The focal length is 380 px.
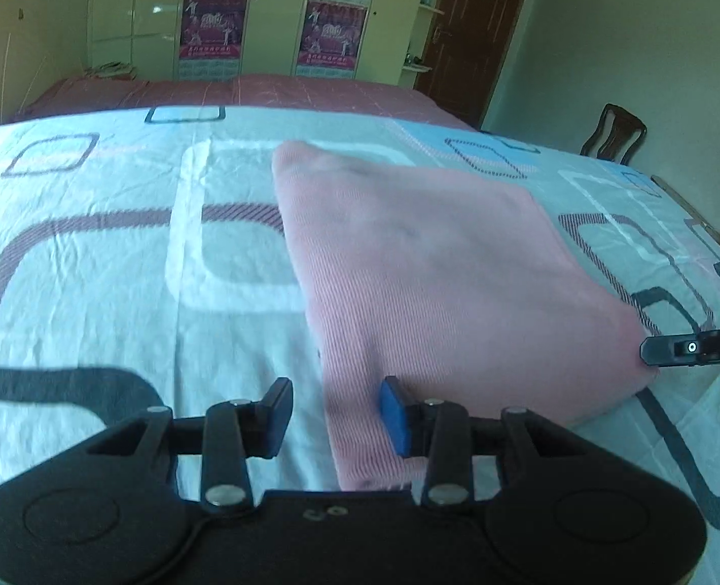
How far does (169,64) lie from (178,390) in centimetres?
245.9

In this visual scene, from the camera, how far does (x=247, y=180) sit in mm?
320

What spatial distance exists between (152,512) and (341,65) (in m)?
2.650

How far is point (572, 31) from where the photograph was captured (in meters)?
2.189

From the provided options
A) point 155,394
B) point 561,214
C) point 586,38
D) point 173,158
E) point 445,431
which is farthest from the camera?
point 586,38

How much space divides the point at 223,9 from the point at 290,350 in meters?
2.411

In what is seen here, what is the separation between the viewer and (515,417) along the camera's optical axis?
0.310 ft

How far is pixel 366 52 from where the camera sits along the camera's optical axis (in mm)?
2180

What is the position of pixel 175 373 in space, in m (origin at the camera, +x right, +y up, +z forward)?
(-0.092, -0.040, 0.170)

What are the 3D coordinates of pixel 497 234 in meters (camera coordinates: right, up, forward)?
(0.110, 0.046, 0.287)

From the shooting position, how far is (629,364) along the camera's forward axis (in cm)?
21.4

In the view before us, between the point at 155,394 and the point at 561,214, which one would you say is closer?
the point at 155,394

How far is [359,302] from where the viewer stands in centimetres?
18.8

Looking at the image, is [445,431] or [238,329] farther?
[238,329]

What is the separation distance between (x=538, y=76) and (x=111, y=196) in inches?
139.40

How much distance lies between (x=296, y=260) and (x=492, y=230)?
16.6 centimetres

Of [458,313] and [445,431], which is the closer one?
[445,431]

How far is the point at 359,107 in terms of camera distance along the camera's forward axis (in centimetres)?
138.2

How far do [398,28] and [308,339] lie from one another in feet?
8.690

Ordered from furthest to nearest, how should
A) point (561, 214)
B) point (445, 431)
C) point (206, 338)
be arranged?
point (561, 214) > point (206, 338) > point (445, 431)

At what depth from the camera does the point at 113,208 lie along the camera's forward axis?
0.254 m

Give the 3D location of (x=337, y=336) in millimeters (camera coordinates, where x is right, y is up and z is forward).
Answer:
(-10, -21, 176)

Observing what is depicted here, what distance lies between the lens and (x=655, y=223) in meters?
0.562
